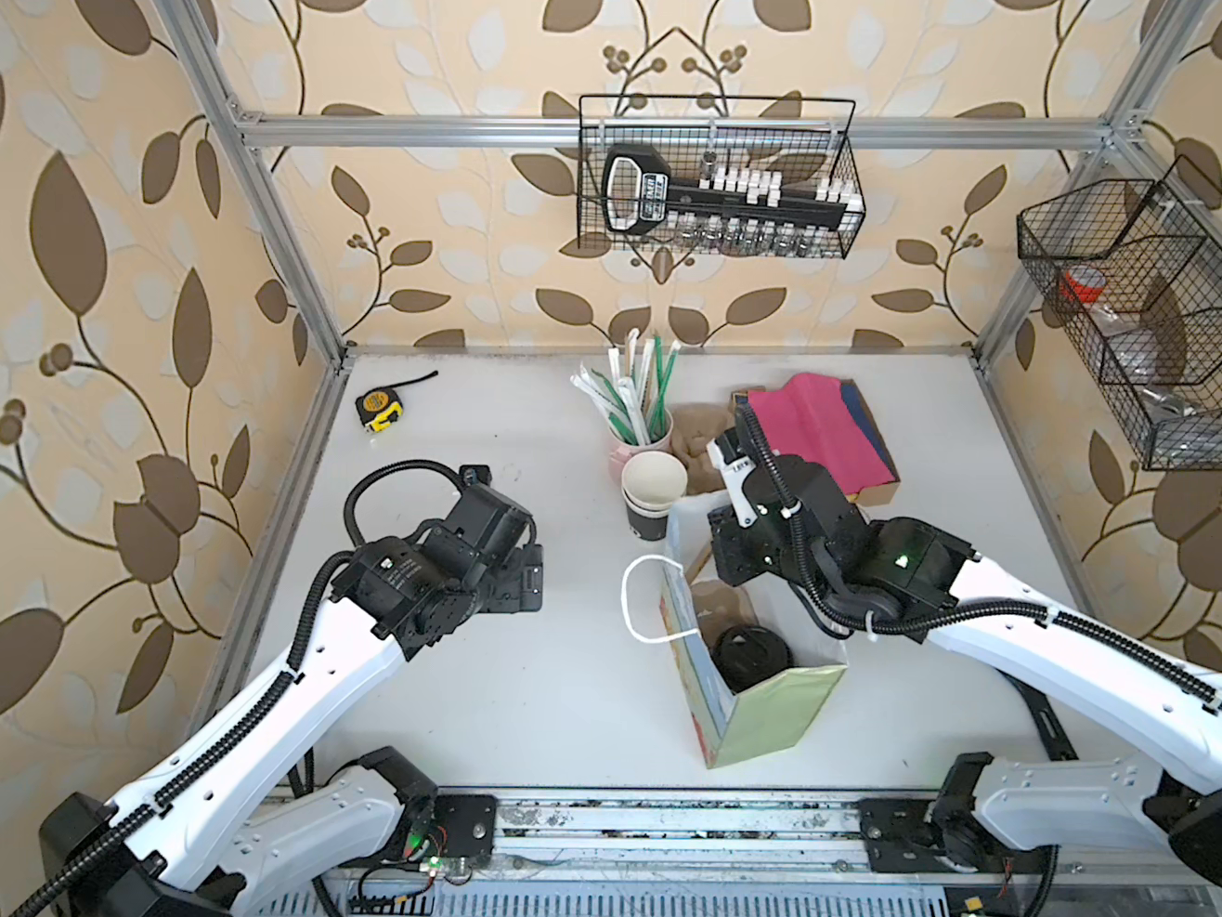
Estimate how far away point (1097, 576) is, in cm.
99.3
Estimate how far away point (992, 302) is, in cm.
117.5
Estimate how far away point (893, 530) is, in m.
0.553
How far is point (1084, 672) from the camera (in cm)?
44.4
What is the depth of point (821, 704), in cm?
69.1
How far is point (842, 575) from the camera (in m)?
0.540
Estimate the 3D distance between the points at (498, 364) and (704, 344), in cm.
37.8
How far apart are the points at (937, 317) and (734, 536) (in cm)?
77.0
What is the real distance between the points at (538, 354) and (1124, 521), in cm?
92.5
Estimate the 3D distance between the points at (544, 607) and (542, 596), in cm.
1.1
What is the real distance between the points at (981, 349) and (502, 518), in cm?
102.6
